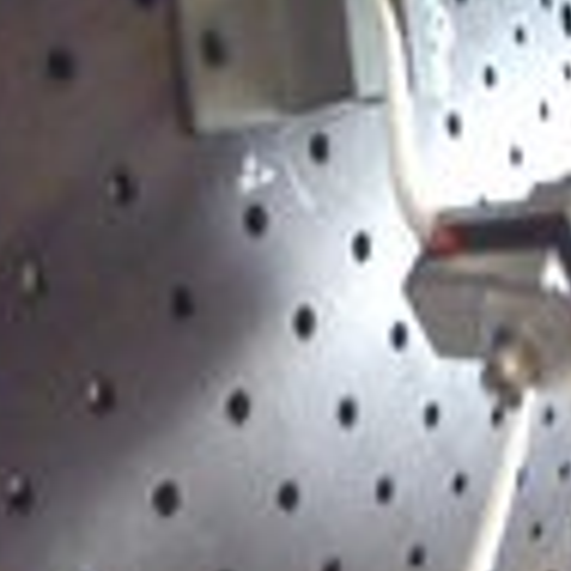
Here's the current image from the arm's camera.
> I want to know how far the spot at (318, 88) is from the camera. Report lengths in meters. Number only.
0.148
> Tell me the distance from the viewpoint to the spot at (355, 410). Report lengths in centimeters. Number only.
18.0
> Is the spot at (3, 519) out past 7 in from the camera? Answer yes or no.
no
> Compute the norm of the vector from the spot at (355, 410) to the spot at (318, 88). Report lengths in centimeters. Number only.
7.0
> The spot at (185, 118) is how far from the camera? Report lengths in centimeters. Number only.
14.6
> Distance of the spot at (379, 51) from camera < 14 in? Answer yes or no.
yes
